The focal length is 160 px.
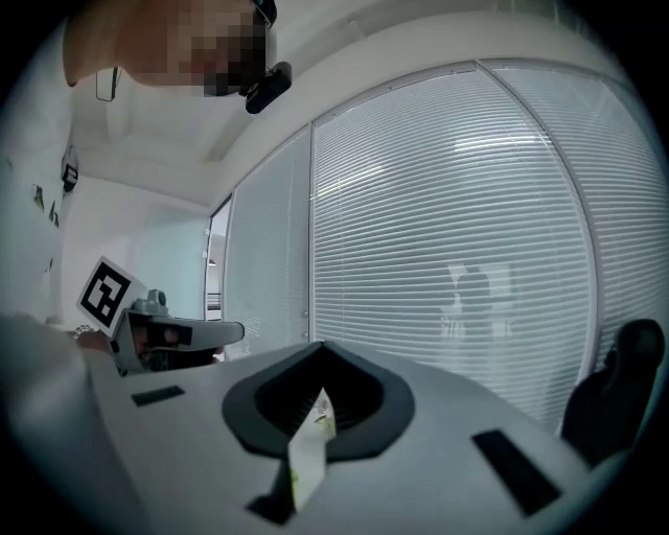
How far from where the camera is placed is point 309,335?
0.686 m

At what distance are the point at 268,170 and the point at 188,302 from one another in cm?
202.1

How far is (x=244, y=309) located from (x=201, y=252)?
1.556 m

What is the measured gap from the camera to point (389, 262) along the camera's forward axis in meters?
0.531

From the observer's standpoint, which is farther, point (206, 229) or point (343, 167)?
point (206, 229)

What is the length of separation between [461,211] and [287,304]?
0.838 meters

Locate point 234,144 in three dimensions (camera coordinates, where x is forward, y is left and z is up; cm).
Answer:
(189.4, 153.9, 190.5)

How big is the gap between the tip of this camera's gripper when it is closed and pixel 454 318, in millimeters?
485

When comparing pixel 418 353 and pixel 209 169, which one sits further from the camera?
pixel 209 169

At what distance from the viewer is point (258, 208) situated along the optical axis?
1086 mm

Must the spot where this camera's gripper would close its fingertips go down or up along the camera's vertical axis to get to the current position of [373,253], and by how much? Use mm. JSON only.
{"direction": "up", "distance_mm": 97}

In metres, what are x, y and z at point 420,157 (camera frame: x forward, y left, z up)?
(0.485, -0.336, 0.411)

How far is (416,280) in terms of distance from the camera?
0.473 meters

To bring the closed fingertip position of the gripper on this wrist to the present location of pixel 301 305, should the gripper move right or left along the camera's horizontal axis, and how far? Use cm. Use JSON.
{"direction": "left", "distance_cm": 14.0}

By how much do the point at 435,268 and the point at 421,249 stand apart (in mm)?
75

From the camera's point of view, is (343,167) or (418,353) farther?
(343,167)

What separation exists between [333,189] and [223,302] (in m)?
1.430

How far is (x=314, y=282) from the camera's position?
0.709 metres

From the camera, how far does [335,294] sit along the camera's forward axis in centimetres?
64.0

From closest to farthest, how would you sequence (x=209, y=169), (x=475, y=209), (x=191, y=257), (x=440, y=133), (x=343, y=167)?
(x=475, y=209), (x=440, y=133), (x=343, y=167), (x=191, y=257), (x=209, y=169)

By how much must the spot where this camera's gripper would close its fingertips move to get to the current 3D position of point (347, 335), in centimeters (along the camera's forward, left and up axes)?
(48.1, -6.7, -22.4)

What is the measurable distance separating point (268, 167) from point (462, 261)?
138.3 centimetres

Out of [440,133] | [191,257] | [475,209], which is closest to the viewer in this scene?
[475,209]

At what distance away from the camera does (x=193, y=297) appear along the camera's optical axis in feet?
5.764

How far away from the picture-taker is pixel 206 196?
6.348 feet

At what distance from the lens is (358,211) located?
2.035 ft

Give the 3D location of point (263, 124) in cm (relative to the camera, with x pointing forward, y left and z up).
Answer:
(134.7, 77.0, 158.6)
